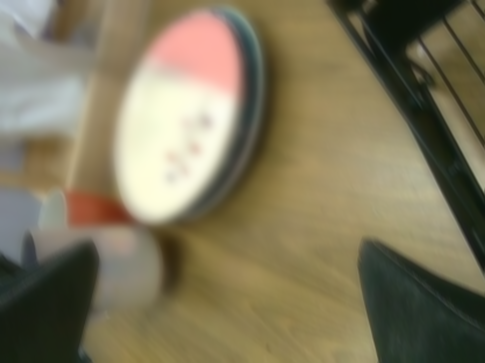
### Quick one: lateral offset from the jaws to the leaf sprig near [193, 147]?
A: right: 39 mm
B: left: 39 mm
B: left: 39 mm

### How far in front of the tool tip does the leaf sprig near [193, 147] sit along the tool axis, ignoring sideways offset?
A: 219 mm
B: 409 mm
A: 219 mm

